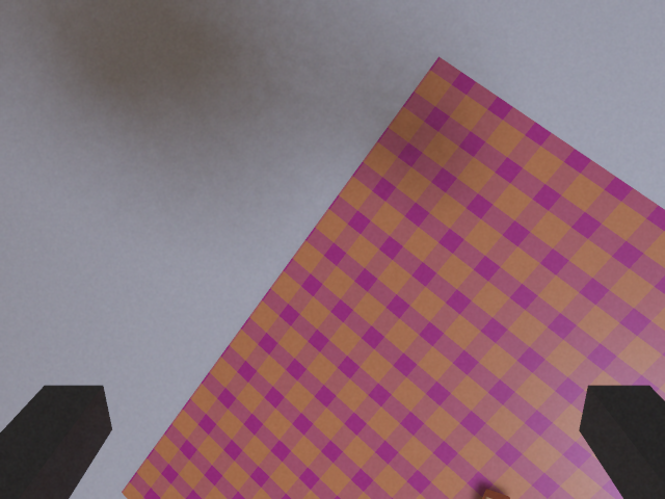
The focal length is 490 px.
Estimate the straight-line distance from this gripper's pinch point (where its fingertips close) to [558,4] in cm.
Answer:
17.7

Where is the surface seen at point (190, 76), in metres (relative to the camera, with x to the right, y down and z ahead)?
(-0.070, -0.085, 0.242)

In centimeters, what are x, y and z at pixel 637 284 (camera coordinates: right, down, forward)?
(11.6, 1.3, 18.7)

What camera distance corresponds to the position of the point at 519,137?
0.649 ft

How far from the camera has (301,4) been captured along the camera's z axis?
0.733ft

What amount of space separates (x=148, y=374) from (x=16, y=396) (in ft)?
0.308

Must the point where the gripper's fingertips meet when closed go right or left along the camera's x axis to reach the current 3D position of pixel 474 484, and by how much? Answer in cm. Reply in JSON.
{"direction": "right", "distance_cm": 5.8}

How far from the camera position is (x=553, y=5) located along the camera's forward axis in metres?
0.192

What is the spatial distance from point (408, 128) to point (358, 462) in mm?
151

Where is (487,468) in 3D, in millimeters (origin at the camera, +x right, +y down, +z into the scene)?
(65, 92, 207)

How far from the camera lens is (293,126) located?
0.227 m

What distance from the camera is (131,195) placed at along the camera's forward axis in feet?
0.838

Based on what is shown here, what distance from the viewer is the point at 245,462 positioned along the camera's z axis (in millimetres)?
241

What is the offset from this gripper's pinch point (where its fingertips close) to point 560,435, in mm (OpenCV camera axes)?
(89, 40, 90)

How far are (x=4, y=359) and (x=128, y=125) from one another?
0.517 feet

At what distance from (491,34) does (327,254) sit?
114 mm

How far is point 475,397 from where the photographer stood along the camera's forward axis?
0.207 metres

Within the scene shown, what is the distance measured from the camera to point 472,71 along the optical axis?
20.2 centimetres

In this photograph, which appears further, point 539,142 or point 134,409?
point 134,409

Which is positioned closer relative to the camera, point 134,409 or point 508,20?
point 508,20

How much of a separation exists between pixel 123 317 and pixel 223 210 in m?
0.082

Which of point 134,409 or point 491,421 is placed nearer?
point 491,421

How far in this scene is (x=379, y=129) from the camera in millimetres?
215

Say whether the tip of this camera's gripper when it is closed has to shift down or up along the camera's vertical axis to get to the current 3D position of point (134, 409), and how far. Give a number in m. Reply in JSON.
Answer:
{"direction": "down", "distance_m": 0.050}

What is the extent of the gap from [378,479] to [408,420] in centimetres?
3.2
